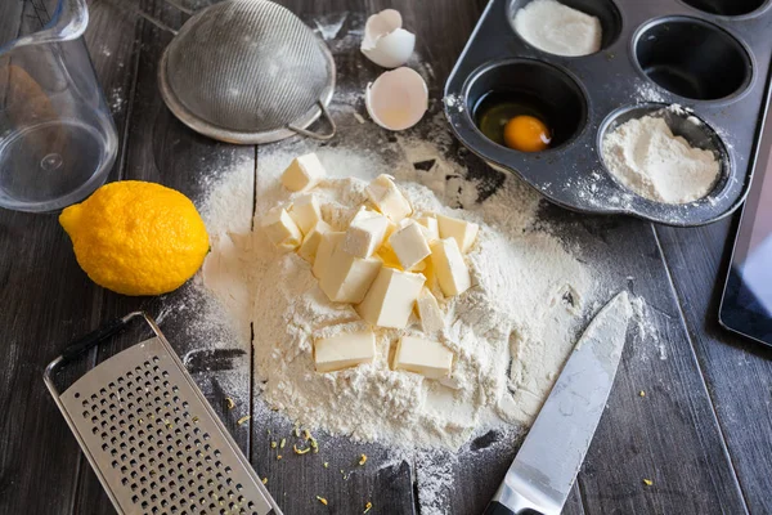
Say how far the grater handle at 93,339 is from the butter cube at 391,298.
roughly 17.1 centimeters
narrower than 10 centimeters, the yellow lemon at 137,237?
Yes
narrower than 2 centimeters, the cracked eggshell at 396,99?
No
distance from camera to the pile of white flour at 476,330?
It's about 51.1 centimeters away.
